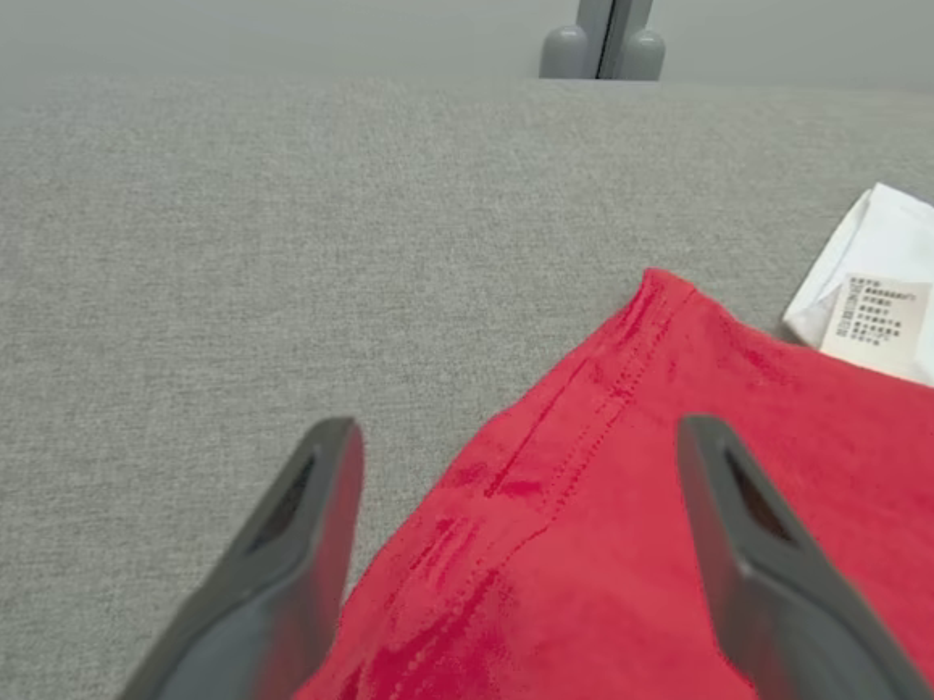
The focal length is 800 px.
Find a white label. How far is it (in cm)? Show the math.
Position in the image: (879, 308)
Edge pixels: (868, 369), (881, 277)
Size in the image = √((881 − 868)² + (369 − 277)²) = 93 px
Actual size ≈ 2.7 cm
Depth = focal length × actual size ÷ size in the image = 800 × 2.7 ÷ 93 = 23.2 cm
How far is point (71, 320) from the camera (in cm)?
22.8
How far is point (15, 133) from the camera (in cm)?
29.5
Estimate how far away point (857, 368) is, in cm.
23.1
